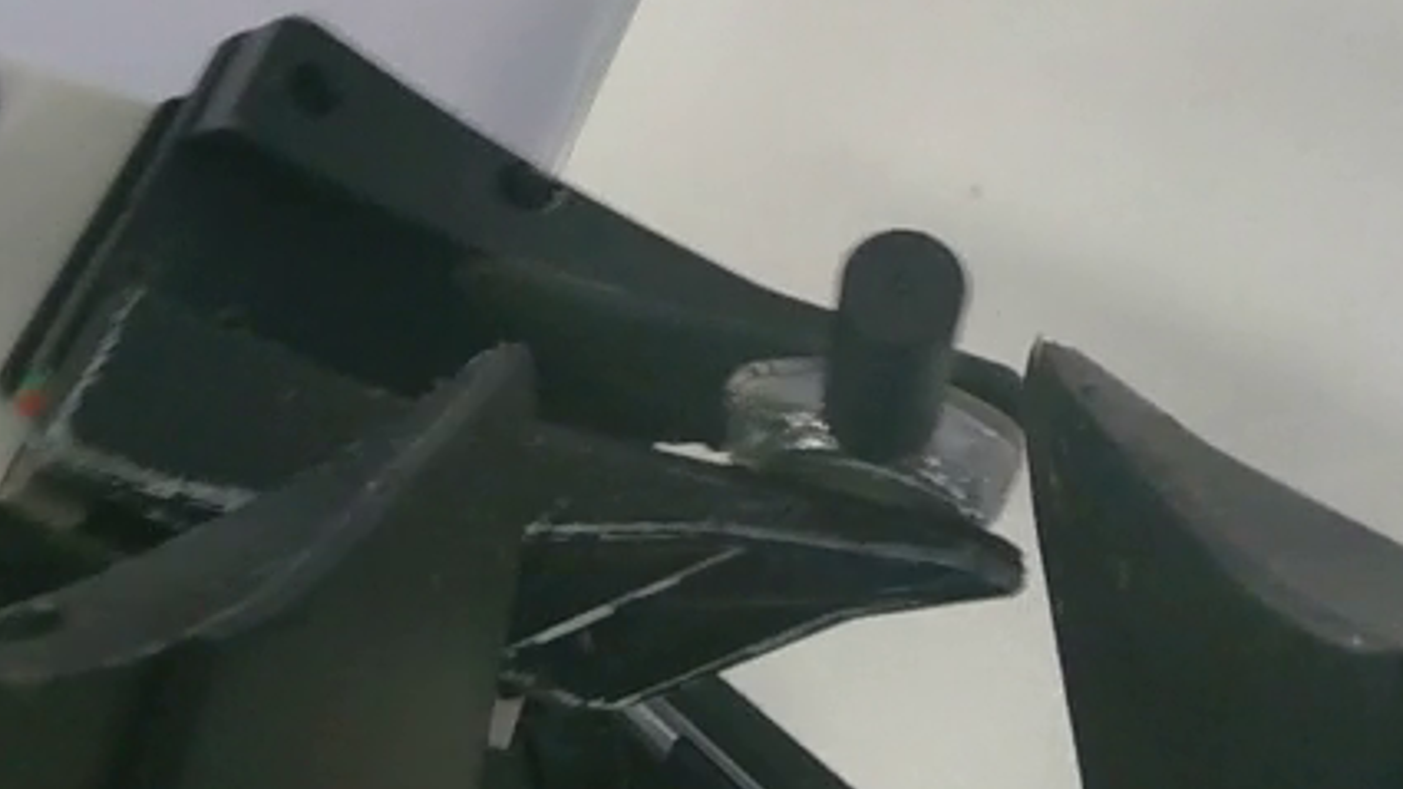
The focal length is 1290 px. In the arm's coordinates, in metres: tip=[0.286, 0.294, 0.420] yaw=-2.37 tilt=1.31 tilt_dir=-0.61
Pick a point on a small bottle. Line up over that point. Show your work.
Small bottle: at (876, 404)
Going straight down, the gripper lands at: (850, 398)
Gap right in the picture ≈ 0.002 m
Gap up in the picture ≈ -0.001 m
Picture right, in the arm's axes = (cos(yaw), sin(yaw)) = (cos(-2.37), sin(-2.37)) = (-0.717, -0.697)
Picture up, in the arm's axes = (-sin(yaw), cos(yaw)) = (0.697, -0.717)
Move = gap right · picture right + gap up · picture up = 0.002 · (-0.717, -0.697) + (-0.001) · (0.697, -0.717) = (-0.002, -0.001) m
Goal = tip + move = (0.286, 0.294) + (-0.002, -0.001) = (0.284, 0.293) m
Distance to move = √((-0.002)² + (-0.001)²) = 0.002 m
Lined up to begin with (within 0.02 m)? 0.002 < 0.02, so yes
